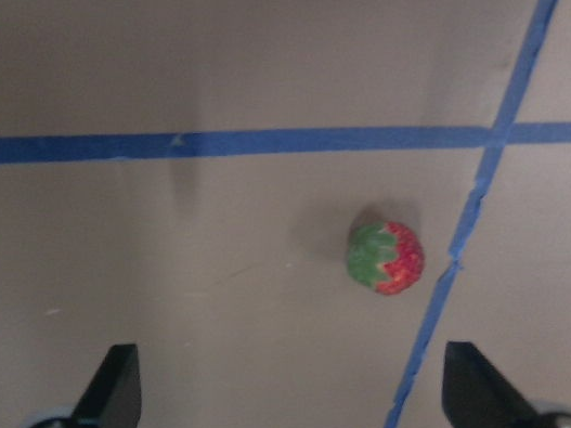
Input: Along the gripper's own up/down axis, how far is the strawberry from the gripper's pointing line? Use cm.
Output: 1.7 cm up
Input: From the camera, how far is the strawberry? Use cm.
Output: ~20.7 cm
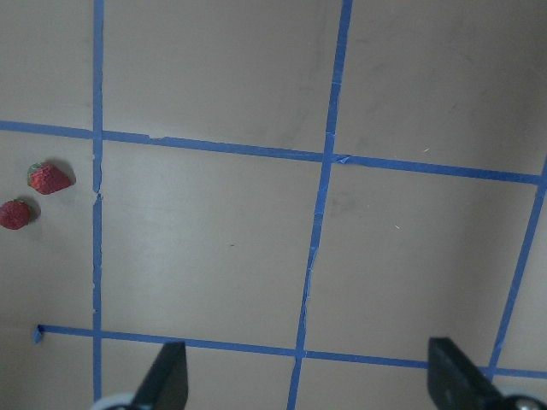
Input: Along the gripper's own up/down axis, how far is the strawberry at (46, 178) from the gripper's pointing line? Use cm.
Output: 6.0 cm up
Input: From the camera, how far is the strawberry at (46, 178)? Use cm.
Output: ~39.9 cm
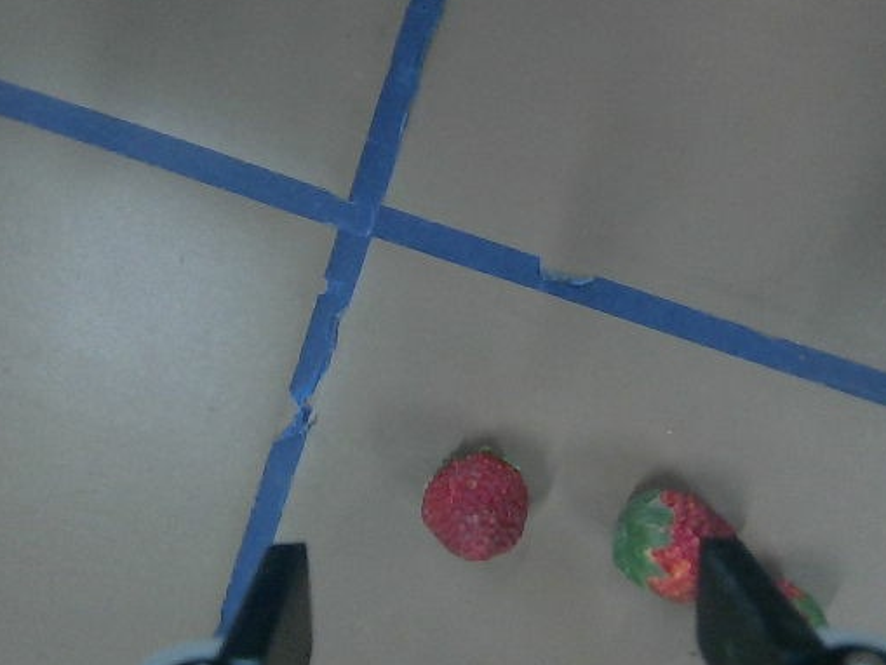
Input: From the camera, how far is the strawberry at (477, 498)? Use cm.
Output: ~23.0 cm
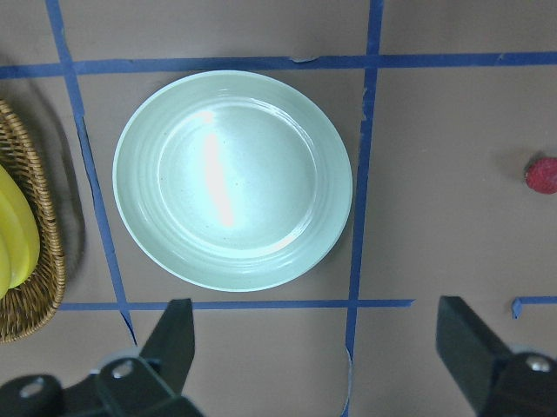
Input: From the camera, how far is the plate at (232, 174)? Use cm.
Output: ~34.7 cm
